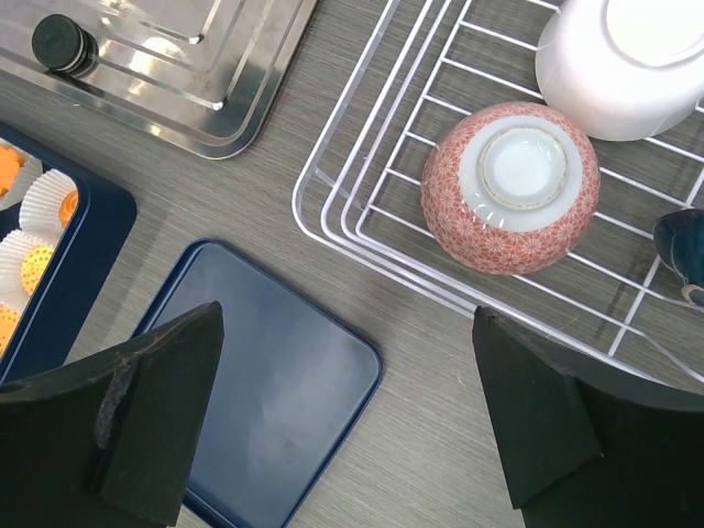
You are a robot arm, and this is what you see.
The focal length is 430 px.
Query: The orange cookie near (35, 263) stays put; to reach it, must the red patterned bowl near (509, 186) move farther from the camera or closer to it?
Result: farther
Query: Must the blue lid near (297, 380) travel right to line up horizontally with the gripper, which stays where it is? (yes/no)
Result: yes
Query: Horizontally speaking, does the orange cookie near (35, 263) need to move left or right to be in the middle of the image?
Result: right
Query: would sliding the red patterned bowl near (509, 186) to the right take it further from the gripper? (yes/no)
Result: yes
